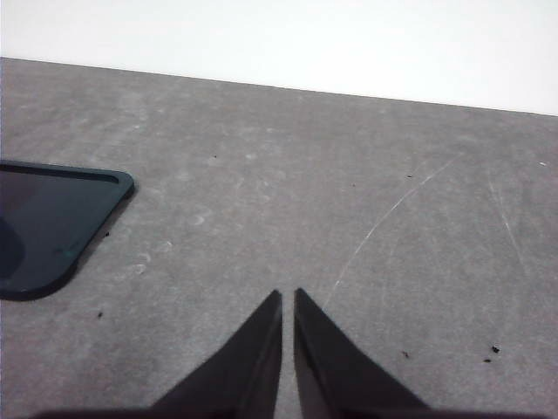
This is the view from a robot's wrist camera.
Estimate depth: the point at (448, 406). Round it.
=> 22 cm
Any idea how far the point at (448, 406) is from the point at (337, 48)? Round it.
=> 54 cm
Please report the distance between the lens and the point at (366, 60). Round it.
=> 63 cm
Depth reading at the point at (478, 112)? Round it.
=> 67 cm
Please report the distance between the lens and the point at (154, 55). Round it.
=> 66 cm
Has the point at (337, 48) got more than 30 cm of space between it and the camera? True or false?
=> True
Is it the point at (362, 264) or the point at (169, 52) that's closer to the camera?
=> The point at (362, 264)
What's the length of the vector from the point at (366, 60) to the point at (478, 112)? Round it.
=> 21 cm
